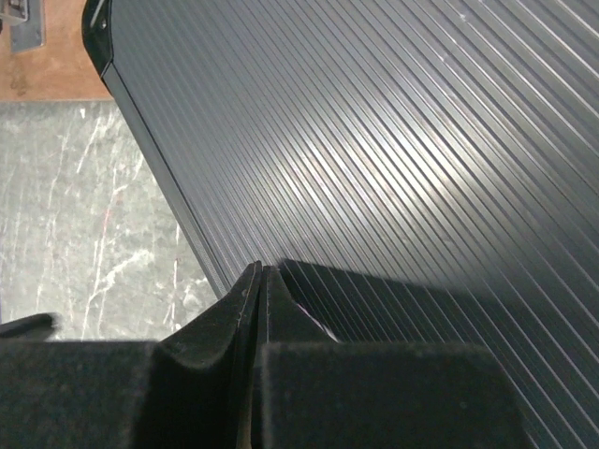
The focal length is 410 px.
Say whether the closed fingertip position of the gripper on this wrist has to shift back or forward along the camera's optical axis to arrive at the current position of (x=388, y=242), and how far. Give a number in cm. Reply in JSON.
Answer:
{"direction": "back", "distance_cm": 2.6}

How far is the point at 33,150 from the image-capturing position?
0.525m

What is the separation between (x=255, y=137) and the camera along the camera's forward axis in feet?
0.490

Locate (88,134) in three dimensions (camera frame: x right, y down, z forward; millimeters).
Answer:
(-230, -98, 428)

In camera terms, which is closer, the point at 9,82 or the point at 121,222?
the point at 121,222

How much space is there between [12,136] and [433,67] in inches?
25.72

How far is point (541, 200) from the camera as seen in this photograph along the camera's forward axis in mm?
99

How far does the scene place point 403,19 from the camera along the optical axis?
0.371 ft

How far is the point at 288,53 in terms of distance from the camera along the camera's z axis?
13.7 cm

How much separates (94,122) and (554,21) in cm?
42.9

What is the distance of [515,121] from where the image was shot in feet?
0.328

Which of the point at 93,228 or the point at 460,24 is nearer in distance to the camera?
the point at 460,24

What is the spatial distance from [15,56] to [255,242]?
0.534m

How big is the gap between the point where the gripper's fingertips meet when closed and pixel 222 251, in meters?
0.027

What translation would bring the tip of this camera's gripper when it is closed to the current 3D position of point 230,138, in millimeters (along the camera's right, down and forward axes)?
(-14, -51, 9)

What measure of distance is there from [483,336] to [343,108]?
0.077m

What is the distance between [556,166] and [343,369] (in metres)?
0.089

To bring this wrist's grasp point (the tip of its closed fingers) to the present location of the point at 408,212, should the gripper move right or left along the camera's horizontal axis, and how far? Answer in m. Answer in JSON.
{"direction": "right", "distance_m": 0.045}

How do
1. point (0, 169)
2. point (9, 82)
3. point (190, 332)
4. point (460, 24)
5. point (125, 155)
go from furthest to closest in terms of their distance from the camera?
point (0, 169)
point (9, 82)
point (125, 155)
point (460, 24)
point (190, 332)

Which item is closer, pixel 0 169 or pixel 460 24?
pixel 460 24

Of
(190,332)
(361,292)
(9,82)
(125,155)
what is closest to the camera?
(190,332)

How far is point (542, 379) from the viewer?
105 millimetres

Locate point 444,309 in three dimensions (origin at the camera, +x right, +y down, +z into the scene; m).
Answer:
(0.040, 0.024, 0.116)

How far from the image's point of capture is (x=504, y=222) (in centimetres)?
10.4

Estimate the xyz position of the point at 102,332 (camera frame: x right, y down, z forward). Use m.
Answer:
(-0.229, 0.125, 0.458)

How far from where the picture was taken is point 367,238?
0.417 ft
